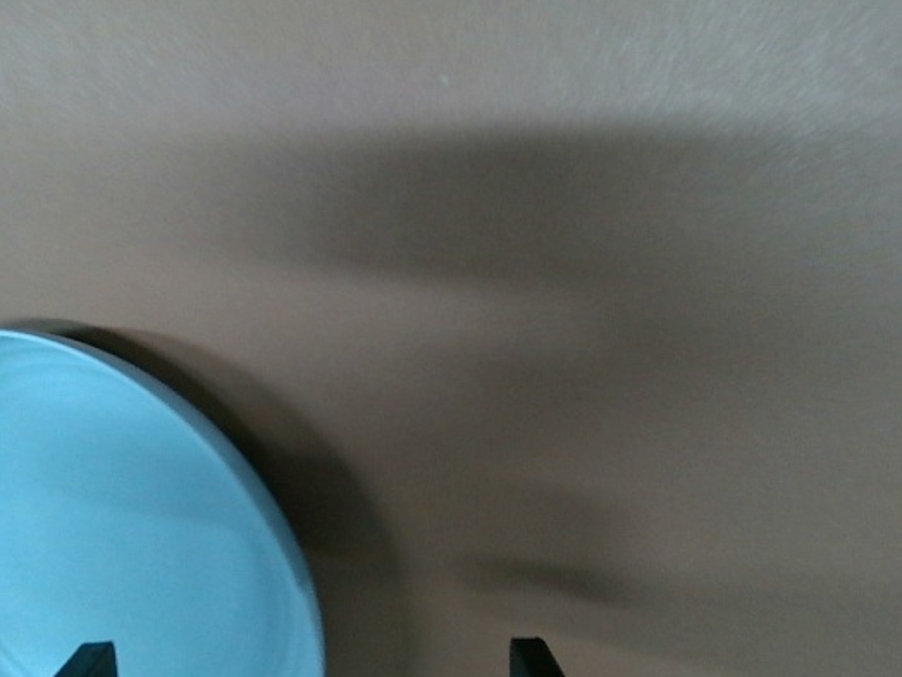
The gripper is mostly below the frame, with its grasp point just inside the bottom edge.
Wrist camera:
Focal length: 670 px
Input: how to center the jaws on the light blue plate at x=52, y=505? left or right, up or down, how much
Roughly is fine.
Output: 4 in left, 0 in up
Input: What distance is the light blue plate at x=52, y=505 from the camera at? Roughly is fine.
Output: 10 in
